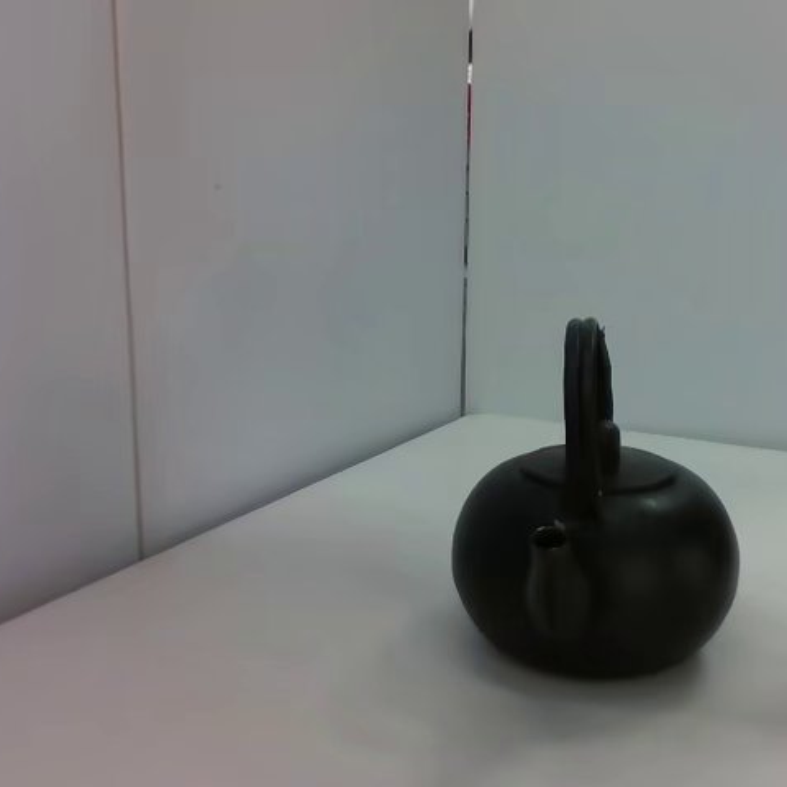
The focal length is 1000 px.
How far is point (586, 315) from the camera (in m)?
0.90
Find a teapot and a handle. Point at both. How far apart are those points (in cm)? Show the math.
Teapot: at (595, 561), depth ≈ 41.0 cm
Handle: at (589, 373), depth ≈ 41.8 cm
Difference in the image plane ≈ 7.8 cm
Depth difference = 41.8 - 41.0 = 0.8 cm
Total distance = sqrt(difference in the image plane^2 + depth difference^2) = sqrt(7.8^2 + 0.8^2) = 7.8 cm
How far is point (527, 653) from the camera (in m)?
0.44
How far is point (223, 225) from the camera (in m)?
0.63
